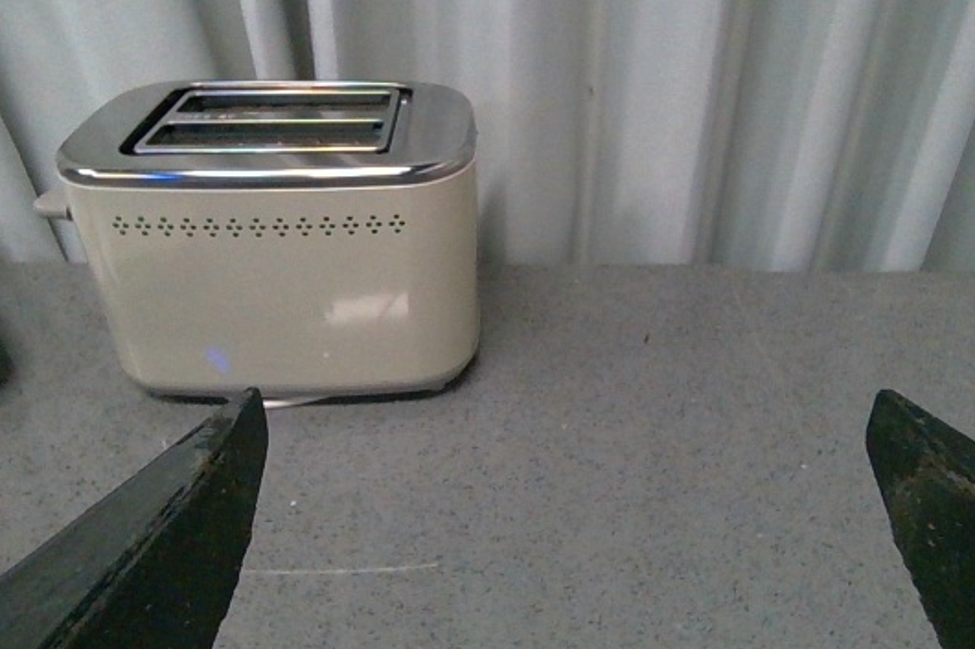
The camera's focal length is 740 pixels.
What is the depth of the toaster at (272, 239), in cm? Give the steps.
True size ≈ 23.7 cm
Edge pixels: (81, 239), (475, 239)
Apparent size = 475 - 81 = 394 px
Distance from the camera = focal length * true size / apparent size = 740 * 23.7 / 394 = 44.5 cm
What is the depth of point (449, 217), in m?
0.443
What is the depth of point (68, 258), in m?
0.681
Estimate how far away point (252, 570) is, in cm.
39.4
